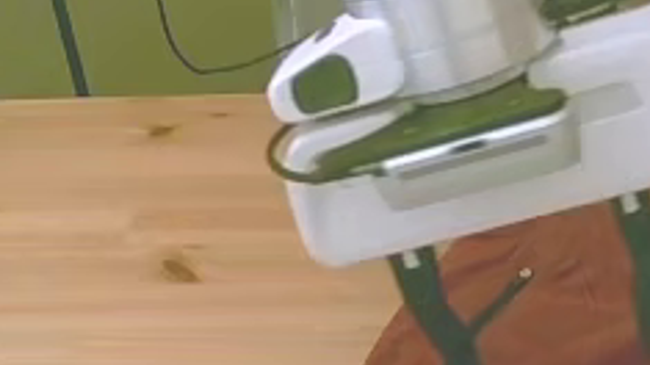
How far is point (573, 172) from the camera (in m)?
0.49
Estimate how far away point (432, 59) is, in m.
0.46
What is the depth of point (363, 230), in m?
0.52
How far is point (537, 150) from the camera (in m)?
0.49
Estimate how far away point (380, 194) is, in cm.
51.3
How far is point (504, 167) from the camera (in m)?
0.50
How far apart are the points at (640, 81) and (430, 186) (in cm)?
10.7
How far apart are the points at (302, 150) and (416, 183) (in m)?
0.06
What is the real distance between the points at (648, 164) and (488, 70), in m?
0.09
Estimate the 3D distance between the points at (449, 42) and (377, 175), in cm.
8.5
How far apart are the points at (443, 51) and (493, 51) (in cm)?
2.1
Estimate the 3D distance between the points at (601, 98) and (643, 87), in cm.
1.9
